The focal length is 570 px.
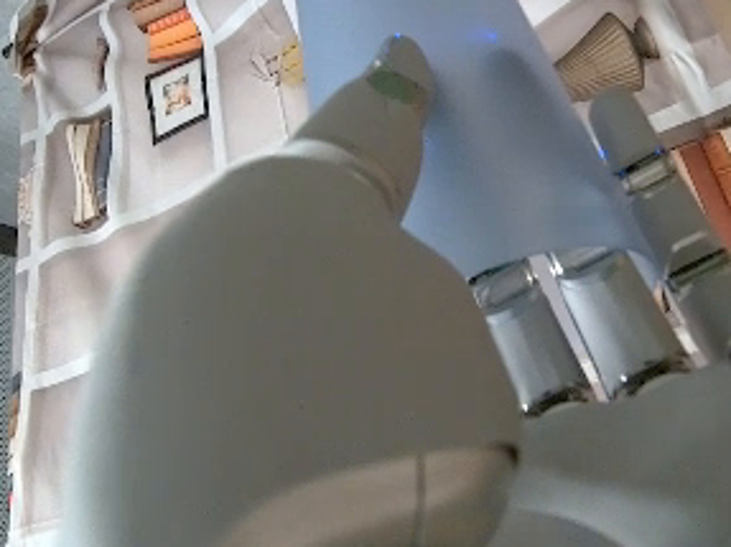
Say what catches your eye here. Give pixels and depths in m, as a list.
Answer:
- pale roll [457,19]: 0.140 m

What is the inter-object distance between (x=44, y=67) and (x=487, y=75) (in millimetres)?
993

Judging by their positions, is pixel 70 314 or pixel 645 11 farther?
pixel 70 314

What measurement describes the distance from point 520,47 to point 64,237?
78.7 cm

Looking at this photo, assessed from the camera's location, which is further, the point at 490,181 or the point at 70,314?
the point at 70,314

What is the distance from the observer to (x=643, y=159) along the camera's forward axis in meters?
0.125

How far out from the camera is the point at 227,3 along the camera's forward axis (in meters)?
0.770

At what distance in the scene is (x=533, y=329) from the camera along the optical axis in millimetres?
108

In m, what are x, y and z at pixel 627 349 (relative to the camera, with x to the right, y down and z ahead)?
(0.049, 0.013, 0.099)

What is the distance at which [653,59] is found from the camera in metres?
0.457

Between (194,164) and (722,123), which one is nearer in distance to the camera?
(722,123)

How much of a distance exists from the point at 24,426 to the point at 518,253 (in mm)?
771

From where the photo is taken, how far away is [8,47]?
1010 mm

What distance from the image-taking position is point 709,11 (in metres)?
0.421

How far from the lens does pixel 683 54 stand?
442mm

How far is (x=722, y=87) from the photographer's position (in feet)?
1.384

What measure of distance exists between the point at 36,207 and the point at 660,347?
905 millimetres

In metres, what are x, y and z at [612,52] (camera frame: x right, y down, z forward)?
(0.224, -0.185, 0.479)
